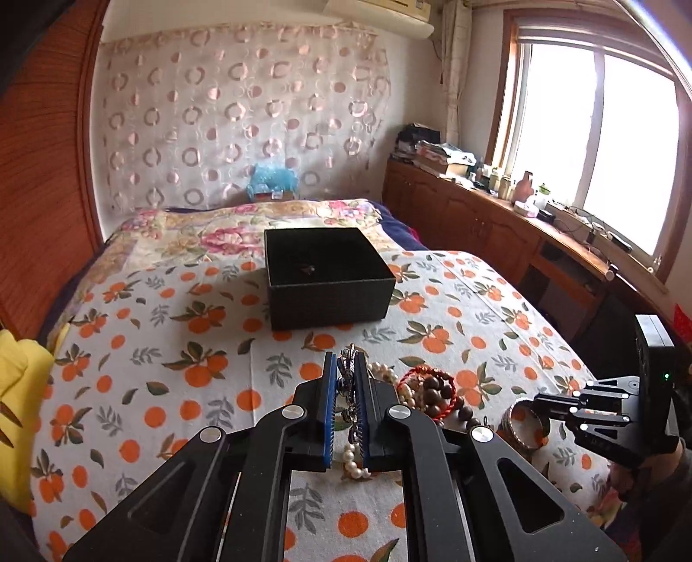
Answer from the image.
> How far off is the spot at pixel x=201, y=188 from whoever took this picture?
Somewhere near 1675 mm.
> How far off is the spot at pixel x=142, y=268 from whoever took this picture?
Somewhere near 738 mm.
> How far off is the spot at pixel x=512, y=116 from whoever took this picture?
Somewhere near 1352 mm.
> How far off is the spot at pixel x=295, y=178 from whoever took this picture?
Somewhere near 1859 mm.
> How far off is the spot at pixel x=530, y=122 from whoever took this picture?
Somewhere near 1276 mm.
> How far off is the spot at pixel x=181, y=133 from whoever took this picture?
Somewhere near 1364 mm.
